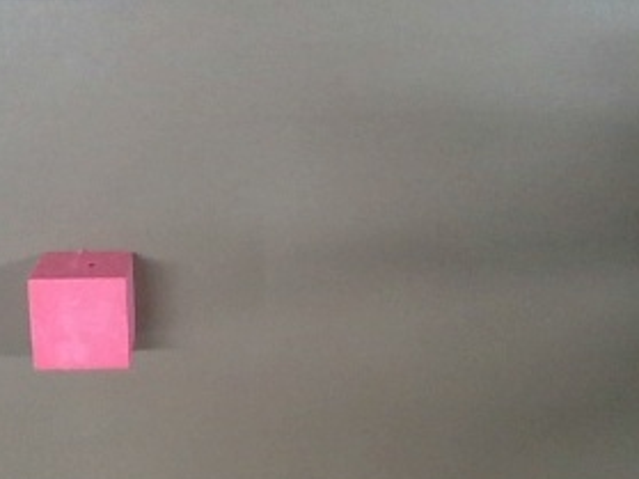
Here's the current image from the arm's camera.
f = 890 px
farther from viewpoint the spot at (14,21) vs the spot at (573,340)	the spot at (573,340)
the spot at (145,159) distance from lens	570 mm
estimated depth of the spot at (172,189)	577 mm
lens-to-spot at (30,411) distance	600 mm
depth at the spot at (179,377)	609 mm
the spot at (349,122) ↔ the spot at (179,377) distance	208 mm
